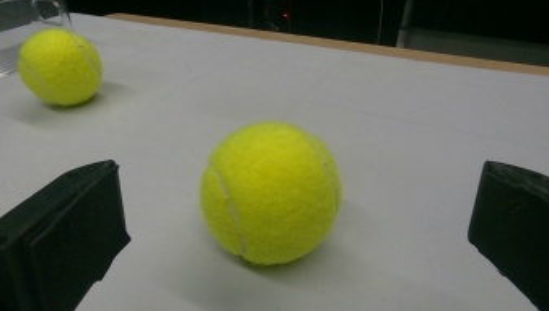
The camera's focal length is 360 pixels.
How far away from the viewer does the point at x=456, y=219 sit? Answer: Roughly 7.9 inches.
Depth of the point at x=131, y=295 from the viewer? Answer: Roughly 6.3 inches.
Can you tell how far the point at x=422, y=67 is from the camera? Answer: The camera is 15.2 inches from the point at x=422, y=67.
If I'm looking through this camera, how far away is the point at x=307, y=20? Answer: The point at x=307, y=20 sits about 68.2 inches away.
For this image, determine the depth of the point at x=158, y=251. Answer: Approximately 7.1 inches.
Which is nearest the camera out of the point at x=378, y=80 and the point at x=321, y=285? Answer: The point at x=321, y=285.
